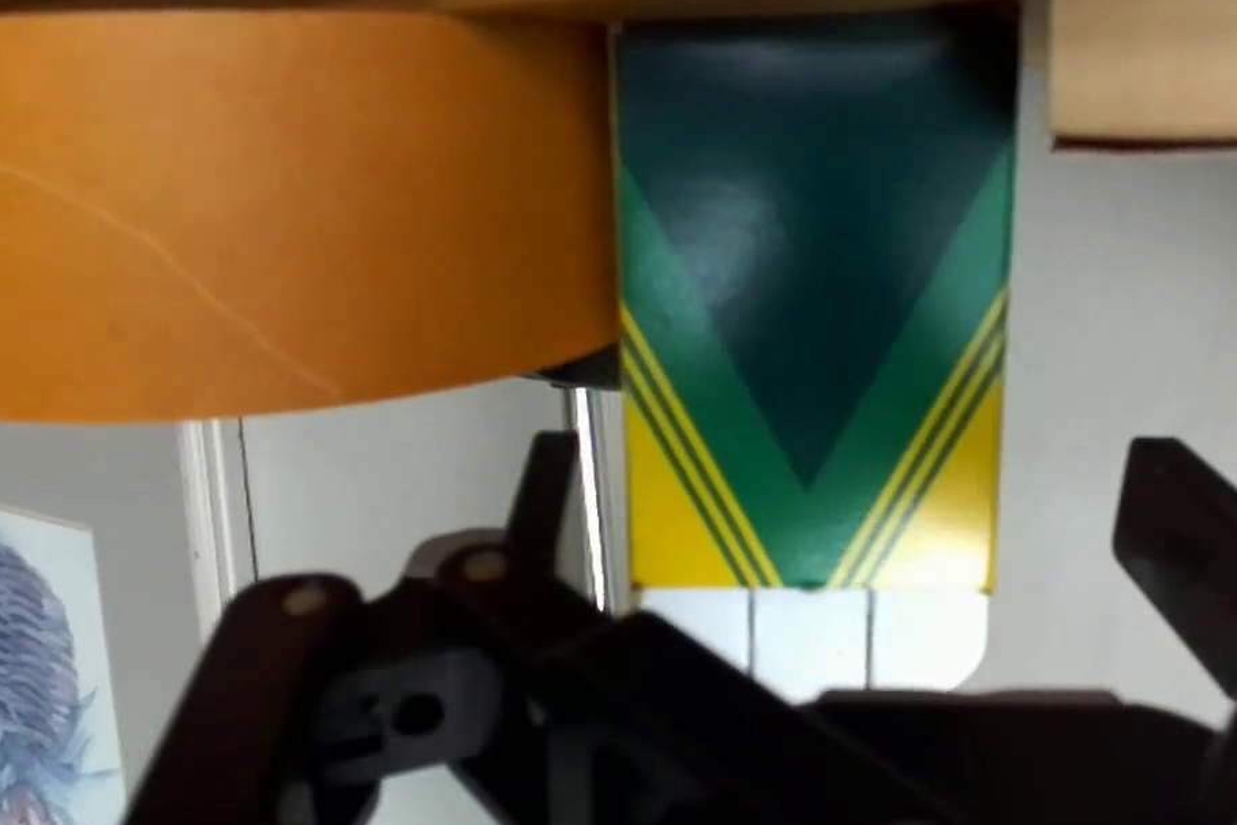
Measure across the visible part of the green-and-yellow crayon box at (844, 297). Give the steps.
True size ≈ 5.5 cm
Endpoints: (619, 297), (1005, 297)
Apparent size = 1005 - 619 = 386 px
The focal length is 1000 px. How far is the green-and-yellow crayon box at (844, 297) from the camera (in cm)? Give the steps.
Distance from the camera = focal length * true size / apparent size = 1000 * 5.5 / 386 = 14.2 cm
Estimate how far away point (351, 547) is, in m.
0.510
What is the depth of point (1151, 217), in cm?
31.9
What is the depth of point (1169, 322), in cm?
32.3
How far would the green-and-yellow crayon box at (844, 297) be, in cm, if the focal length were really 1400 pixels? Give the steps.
Distance from the camera = focal length * true size / apparent size = 1400 * 5.5 / 386 = 19.9 cm
